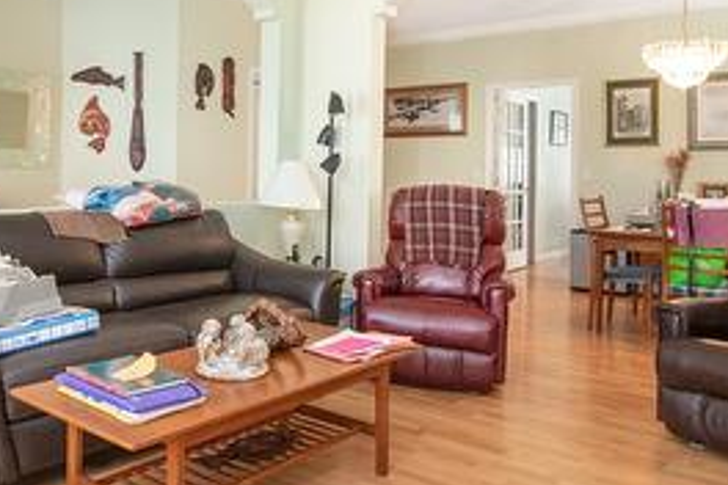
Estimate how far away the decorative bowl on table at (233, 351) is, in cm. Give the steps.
Opposite edges: (195, 347), (270, 347)
Physical span ≈ 25.1 cm
Apparent span = 270 - 195 = 75 px
Focal length ≈ 700 px
Distance = focal length · physical span / apparent span = 700 · 25.1 / 75 = 234.3 cm
